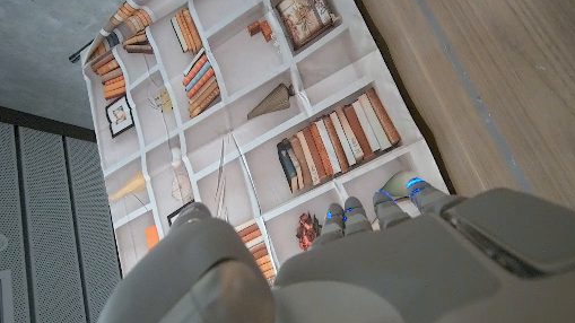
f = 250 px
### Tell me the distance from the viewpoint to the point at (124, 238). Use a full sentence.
Judging by eye, the point at (124, 238) is 28 inches from the camera.

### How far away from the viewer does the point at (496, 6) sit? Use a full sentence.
The estimated depth of the point at (496, 6) from the camera is 8 inches.

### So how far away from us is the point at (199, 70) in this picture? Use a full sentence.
From the lens, the point at (199, 70) is about 29 inches away.

